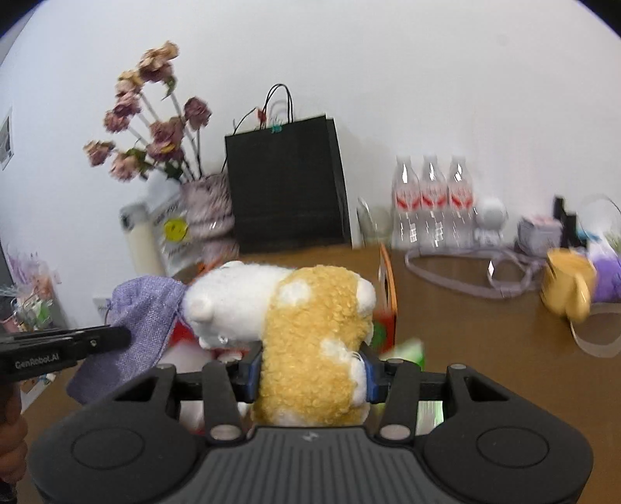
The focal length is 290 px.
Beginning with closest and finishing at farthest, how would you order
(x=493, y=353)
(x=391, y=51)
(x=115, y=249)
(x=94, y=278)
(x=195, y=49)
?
(x=493, y=353), (x=391, y=51), (x=195, y=49), (x=115, y=249), (x=94, y=278)

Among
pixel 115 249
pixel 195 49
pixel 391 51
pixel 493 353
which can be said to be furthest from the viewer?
pixel 115 249

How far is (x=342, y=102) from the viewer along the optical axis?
57.0 centimetres

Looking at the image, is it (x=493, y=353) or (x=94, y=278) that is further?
(x=94, y=278)

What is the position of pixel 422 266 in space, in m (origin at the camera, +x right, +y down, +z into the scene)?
(0.231, -0.027, 0.571)

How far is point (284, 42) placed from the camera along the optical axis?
0.52m

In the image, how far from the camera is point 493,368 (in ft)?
0.95

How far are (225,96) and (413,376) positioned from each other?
773mm

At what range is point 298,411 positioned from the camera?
9.9cm

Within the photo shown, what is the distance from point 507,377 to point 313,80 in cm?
68.5

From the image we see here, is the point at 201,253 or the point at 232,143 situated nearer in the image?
the point at 232,143

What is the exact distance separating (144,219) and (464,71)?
754 mm

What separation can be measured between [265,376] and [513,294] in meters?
0.48

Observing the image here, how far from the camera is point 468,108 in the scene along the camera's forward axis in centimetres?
49.8

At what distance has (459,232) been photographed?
0.61m

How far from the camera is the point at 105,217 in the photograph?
2.919ft

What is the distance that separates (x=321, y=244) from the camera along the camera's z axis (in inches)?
24.44

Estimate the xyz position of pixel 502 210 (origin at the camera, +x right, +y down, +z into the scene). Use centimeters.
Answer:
(42.5, -15.6, 52.8)

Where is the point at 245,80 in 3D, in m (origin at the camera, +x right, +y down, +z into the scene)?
(-0.164, -0.499, 0.584)

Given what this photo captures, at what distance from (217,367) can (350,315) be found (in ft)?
0.20

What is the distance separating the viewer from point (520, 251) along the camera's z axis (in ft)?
1.85

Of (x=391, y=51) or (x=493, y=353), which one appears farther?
(x=391, y=51)

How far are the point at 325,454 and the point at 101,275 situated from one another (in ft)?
4.49
